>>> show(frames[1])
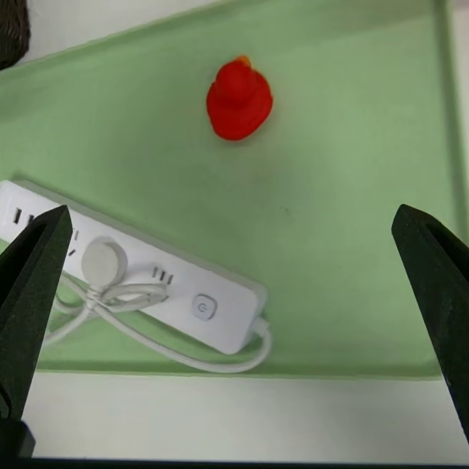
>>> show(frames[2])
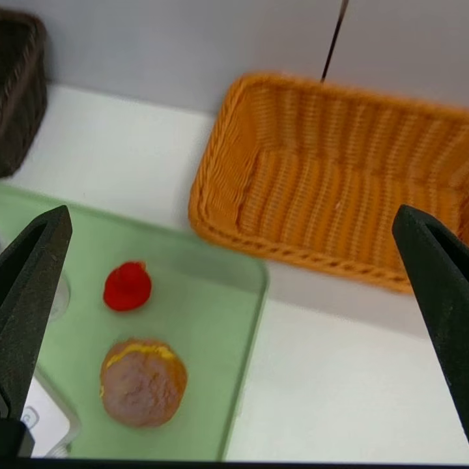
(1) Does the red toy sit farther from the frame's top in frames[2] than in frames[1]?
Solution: yes
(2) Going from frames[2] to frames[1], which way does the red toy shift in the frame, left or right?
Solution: right
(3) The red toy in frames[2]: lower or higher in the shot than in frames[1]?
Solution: lower
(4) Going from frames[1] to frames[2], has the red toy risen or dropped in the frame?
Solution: dropped
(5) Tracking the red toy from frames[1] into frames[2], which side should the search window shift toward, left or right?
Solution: left
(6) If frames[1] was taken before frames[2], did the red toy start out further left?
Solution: no
